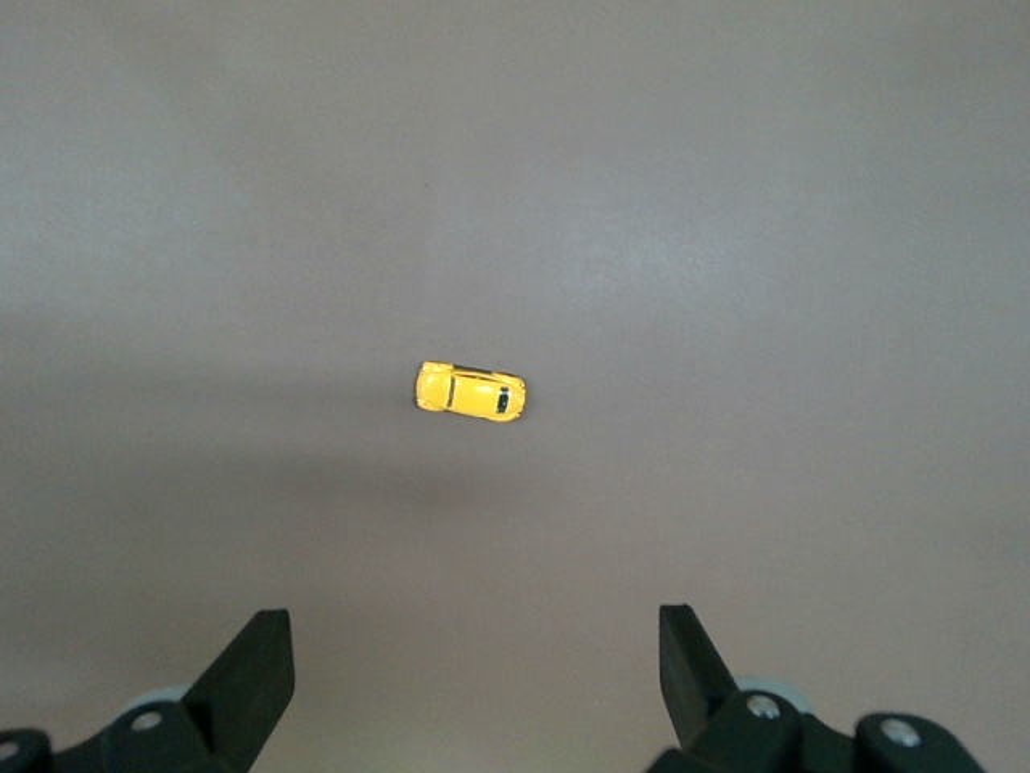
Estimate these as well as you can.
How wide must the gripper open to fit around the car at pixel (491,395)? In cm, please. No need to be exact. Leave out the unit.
4

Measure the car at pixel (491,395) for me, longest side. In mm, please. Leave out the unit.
105

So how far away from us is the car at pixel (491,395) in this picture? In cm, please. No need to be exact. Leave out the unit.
60

